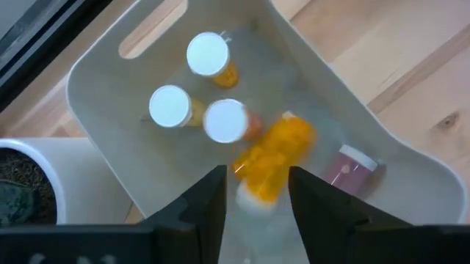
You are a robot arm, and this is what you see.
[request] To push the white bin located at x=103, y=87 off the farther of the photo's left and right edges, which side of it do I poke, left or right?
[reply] Left.
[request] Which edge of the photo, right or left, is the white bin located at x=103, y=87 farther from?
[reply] Right.
